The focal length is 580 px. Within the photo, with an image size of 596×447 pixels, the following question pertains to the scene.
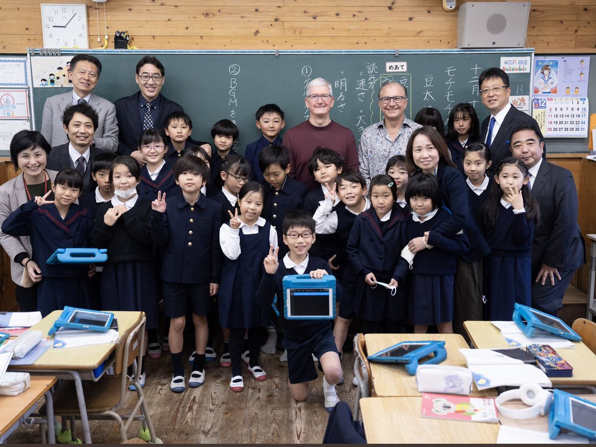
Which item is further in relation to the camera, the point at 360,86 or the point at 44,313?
the point at 360,86

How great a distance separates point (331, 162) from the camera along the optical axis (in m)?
3.53

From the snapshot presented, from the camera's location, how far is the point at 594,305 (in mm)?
4268

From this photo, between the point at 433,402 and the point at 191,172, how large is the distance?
6.17 ft

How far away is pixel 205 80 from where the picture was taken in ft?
14.6

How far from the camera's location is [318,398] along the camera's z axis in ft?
10.7

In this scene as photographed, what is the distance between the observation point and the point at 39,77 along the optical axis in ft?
14.2

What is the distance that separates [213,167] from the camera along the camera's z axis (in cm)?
402

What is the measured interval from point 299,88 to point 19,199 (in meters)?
2.16

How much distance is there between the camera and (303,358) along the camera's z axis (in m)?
3.04

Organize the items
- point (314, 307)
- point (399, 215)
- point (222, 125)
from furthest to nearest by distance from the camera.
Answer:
point (222, 125) → point (399, 215) → point (314, 307)

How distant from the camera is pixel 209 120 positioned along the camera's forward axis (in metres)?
4.48

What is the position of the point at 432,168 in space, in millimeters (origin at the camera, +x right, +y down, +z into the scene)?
(746, -305, 3208)

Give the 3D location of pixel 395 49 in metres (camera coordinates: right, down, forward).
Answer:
(0.77, -1.37, 4.56)

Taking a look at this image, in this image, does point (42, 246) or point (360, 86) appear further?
point (360, 86)

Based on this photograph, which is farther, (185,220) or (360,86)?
(360,86)

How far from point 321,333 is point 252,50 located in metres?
2.48

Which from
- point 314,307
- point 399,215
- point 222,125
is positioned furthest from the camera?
point 222,125

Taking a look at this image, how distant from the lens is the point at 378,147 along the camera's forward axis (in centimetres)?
382

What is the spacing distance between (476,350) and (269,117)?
7.93 feet

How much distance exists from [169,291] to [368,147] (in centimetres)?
160

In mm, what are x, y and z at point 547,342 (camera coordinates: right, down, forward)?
(1016, 487, 2366)

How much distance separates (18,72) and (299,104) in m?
2.33
